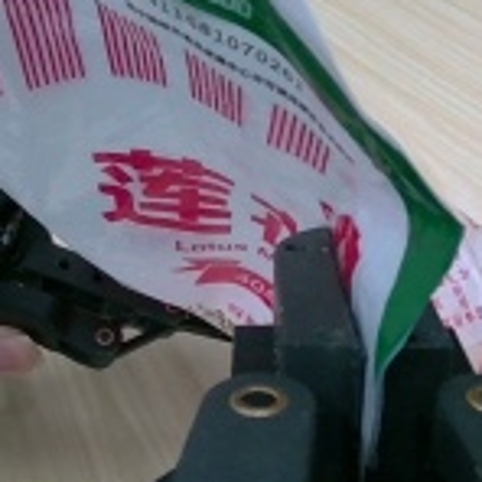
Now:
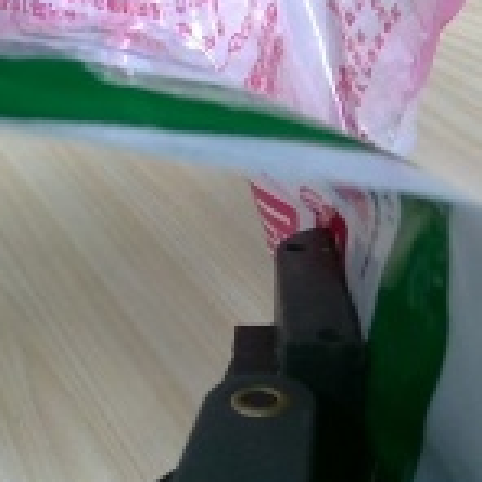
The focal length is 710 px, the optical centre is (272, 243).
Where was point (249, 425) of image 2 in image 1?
on the gripper
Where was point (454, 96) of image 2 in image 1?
out of view
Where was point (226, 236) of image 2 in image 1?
hidden
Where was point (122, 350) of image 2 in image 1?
out of view
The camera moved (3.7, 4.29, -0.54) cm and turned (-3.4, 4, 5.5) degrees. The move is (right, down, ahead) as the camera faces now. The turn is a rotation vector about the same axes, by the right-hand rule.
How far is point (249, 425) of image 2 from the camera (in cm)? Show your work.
Same point in image 1: it moves with the camera, so can't triangulate
Depth by eye: about 6.9 cm
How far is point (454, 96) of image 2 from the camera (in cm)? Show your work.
Same point in image 1: out of view, so can't triangulate
Depth by eye: about 30.4 cm
